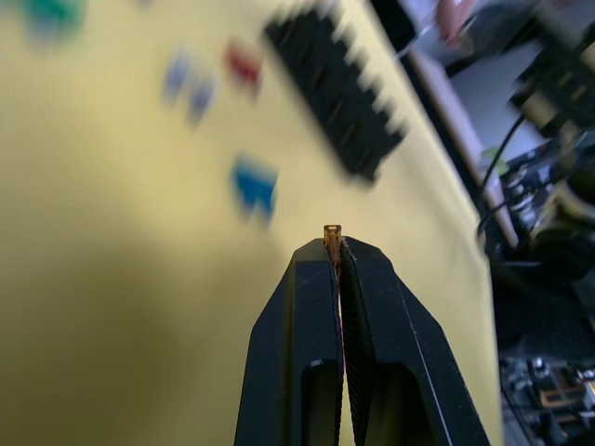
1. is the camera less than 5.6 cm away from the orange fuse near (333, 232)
No
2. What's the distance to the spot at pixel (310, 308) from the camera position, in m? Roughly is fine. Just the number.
0.07
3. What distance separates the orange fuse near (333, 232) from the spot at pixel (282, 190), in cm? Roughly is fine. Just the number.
7
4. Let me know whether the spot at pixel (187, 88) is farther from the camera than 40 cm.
No
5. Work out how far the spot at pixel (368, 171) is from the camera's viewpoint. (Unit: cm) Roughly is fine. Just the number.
23
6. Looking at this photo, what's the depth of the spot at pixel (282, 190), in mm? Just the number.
167
